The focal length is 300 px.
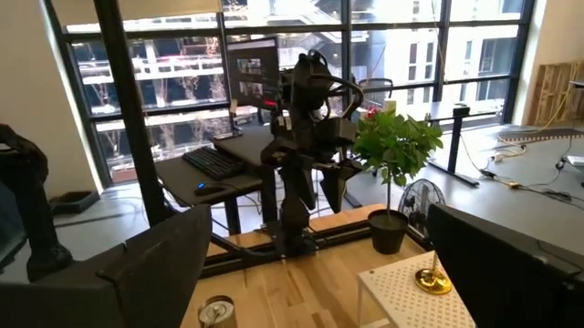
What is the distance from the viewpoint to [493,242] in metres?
0.08

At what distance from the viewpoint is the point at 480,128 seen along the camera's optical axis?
501.5cm

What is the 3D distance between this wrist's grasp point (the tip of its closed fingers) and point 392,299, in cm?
51.2

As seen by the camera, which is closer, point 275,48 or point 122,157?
point 275,48

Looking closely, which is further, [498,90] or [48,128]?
[498,90]

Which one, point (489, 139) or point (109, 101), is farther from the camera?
point (489, 139)

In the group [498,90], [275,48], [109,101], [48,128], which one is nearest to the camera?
[275,48]

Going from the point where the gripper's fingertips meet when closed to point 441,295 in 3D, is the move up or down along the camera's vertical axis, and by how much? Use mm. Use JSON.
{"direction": "down", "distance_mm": 222}

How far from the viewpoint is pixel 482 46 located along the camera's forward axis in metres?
4.61

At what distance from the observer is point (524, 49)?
4.77 m

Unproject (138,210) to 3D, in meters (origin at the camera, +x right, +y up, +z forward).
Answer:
(-1.720, -0.498, 3.162)

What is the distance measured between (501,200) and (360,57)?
245.2 cm

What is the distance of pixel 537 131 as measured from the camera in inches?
185.25

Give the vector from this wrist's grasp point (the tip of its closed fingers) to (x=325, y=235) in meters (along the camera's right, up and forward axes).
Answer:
(0.081, -0.219, 0.883)

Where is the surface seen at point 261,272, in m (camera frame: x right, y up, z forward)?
(-0.106, -0.313, 0.853)

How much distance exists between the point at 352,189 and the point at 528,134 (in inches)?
132.91

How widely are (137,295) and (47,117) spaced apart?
160.94 inches

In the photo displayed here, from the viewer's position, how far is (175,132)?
3.67 meters

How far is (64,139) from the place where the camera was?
324.0 cm

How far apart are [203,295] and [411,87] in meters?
4.42

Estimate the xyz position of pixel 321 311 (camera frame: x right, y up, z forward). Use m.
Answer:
(0.057, -0.354, 0.711)

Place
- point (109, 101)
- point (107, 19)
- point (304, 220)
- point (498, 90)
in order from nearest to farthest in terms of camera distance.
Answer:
point (107, 19)
point (304, 220)
point (109, 101)
point (498, 90)

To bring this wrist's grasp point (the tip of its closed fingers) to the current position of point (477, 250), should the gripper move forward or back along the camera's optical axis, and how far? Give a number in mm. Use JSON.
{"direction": "back", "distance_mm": 27}

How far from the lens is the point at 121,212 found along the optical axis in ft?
10.31

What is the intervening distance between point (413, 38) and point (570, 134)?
2901 mm

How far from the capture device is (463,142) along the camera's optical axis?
4.36 m
